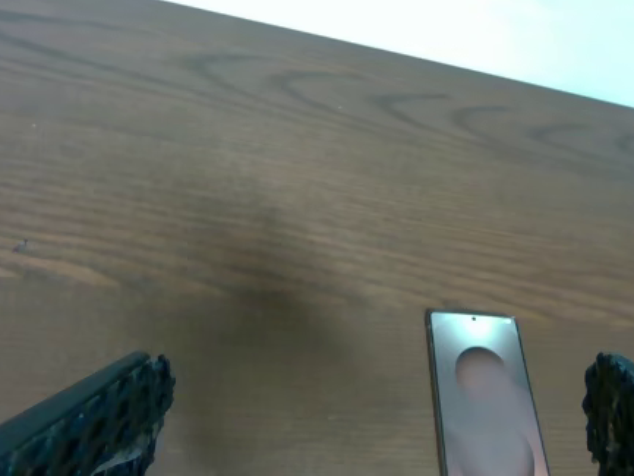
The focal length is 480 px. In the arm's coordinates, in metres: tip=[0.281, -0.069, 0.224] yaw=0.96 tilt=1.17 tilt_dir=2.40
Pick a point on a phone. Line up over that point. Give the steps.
Phone: at (489, 445)
Spot straight below the gripper: below the image
Error right in the image ≈ 0.150 m
Error up in the image ≈ 0.050 m
Image right, in the arm's axes = (cos(yaw), sin(yaw)) = (cos(0.96), sin(0.96)) = (0.574, 0.819)
Image up, in the arm's axes = (-sin(yaw), cos(yaw)) = (-0.819, 0.574)
Move = error right × image right + error up × image up = 0.150 × (0.574, 0.819) + 0.050 × (-0.819, 0.574) = (0.045, 0.152) m
Target = tip + move = (0.281, -0.069) + (0.045, 0.152) = (0.326, 0.083) m
Distance to move = √(0.045² + 0.152²) = 0.159 m
Lined up to begin with (within 0.02 m)? 0.159 ≥ 0.02, so no
